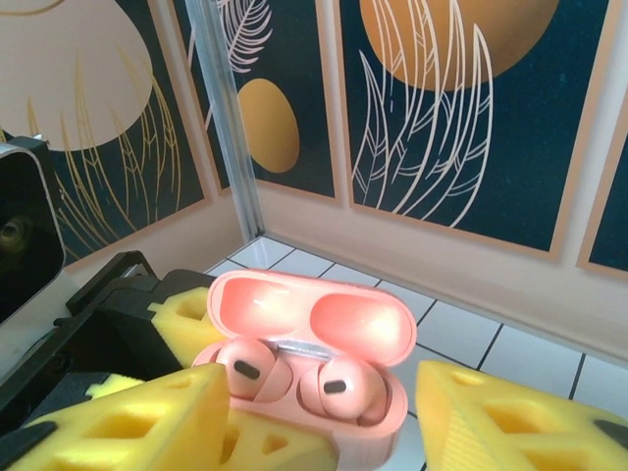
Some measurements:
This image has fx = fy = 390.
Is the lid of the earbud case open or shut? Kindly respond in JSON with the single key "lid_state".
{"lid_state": "open"}
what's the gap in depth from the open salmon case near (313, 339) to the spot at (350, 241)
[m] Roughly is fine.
0.62
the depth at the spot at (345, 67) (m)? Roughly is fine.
0.56
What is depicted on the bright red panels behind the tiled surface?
The panels are dark teal, not red.
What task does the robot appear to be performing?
The robot appears to be handling a small pink case of wireless earbuds with its yellow gripper.
